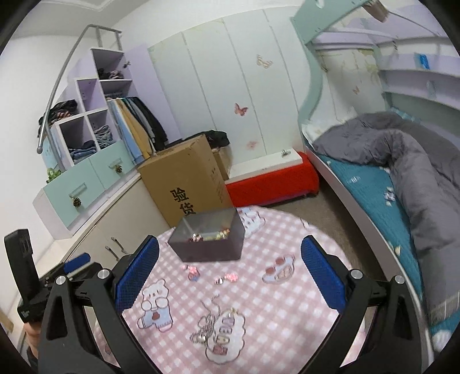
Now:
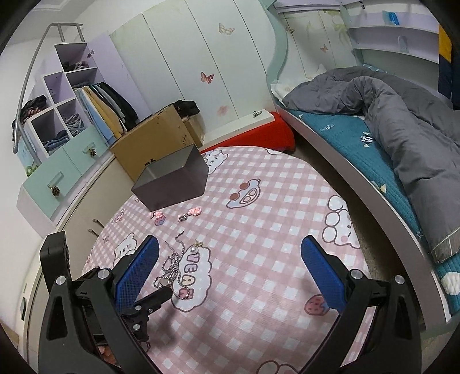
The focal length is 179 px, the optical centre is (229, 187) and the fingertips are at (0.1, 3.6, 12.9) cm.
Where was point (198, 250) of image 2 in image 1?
[234, 316]
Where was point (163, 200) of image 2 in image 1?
[198, 256]
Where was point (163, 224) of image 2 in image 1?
[198, 281]
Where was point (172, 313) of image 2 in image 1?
[205, 364]
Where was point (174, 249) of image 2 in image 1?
[209, 309]
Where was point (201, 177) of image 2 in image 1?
[237, 240]
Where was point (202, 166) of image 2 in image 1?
[239, 228]
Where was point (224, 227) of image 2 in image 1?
[259, 299]
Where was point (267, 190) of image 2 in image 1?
[300, 270]
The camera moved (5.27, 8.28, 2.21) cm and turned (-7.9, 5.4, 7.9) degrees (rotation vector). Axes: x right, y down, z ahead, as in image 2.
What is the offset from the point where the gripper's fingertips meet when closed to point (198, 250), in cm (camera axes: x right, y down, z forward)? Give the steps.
Same point in image 1: (234, 316)
Lens distortion: too large to triangulate
Depth: about 23.4 cm
Right of the camera: about -4.2 cm
Down from the camera: about 8.7 cm
From the fingertips = (right, down, depth) - fingertips = (-4.2, 8.7, 23.4) - (0.1, 3.6, 12.9) = (-4.3, 5.1, 10.5) cm
Between the fingers? no
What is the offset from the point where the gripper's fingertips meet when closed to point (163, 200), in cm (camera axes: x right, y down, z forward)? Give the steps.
Same point in image 1: (198, 256)
Lens distortion: too large to triangulate
Depth: about 34.4 cm
Right of the camera: about -13.3 cm
Down from the camera: about 2.7 cm
From the fingertips = (right, down, depth) - fingertips = (-13.3, 2.7, 34.4) - (0.1, 3.6, 12.9) = (-13.4, -0.9, 21.5) cm
Between the fingers? no
